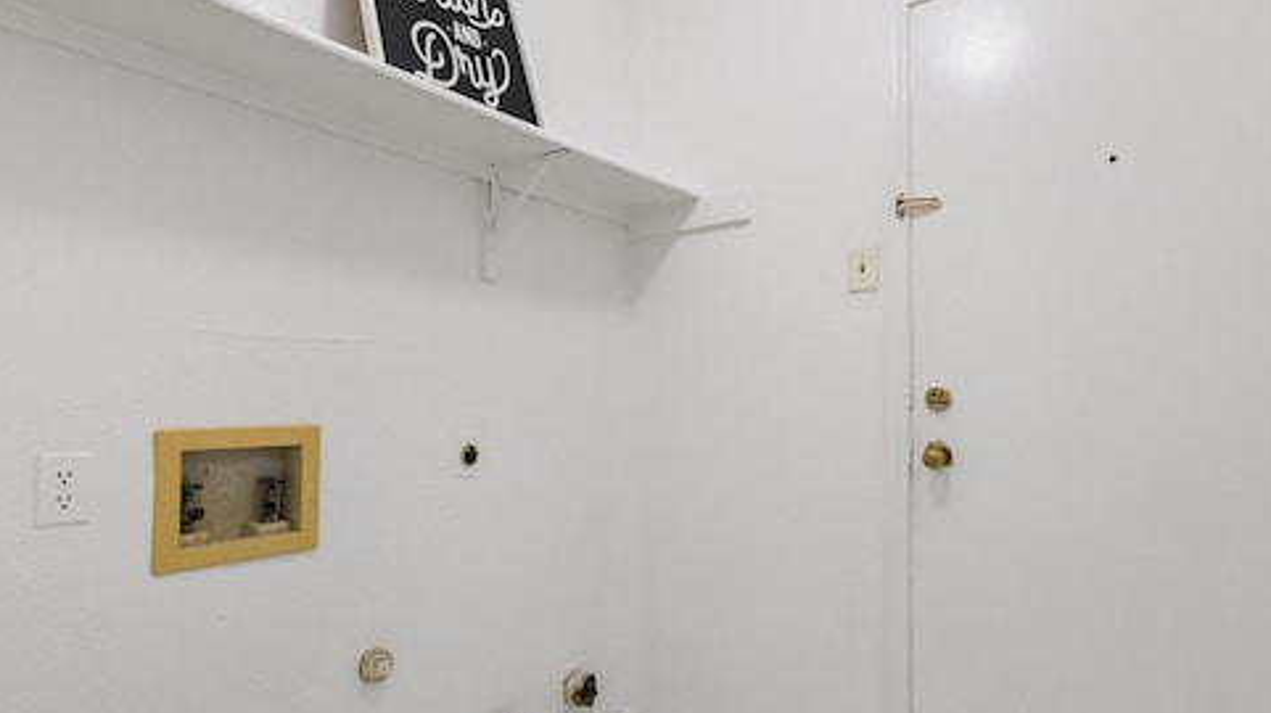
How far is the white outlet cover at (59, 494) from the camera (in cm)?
106.8
